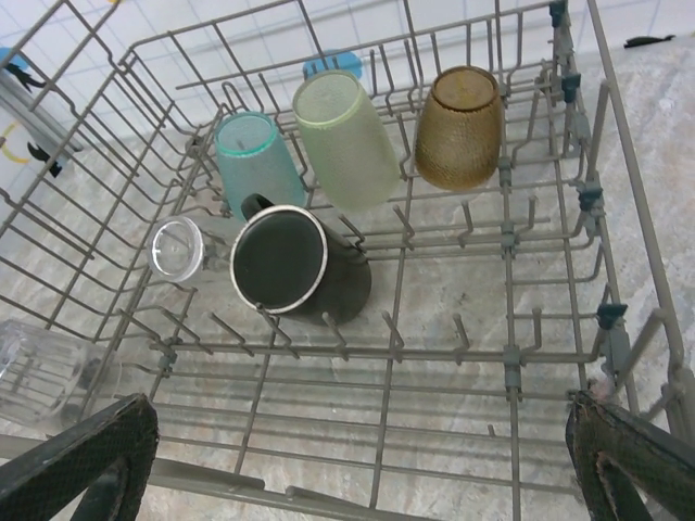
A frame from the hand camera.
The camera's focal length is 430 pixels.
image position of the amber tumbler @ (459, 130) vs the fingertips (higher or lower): higher
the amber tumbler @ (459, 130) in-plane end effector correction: right: 0.075 meters, up: 0.022 meters
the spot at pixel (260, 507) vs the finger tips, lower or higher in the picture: lower
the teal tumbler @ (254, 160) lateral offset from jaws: left: 0.088 meters
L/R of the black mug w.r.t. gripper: left
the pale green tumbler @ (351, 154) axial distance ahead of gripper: 0.281 meters
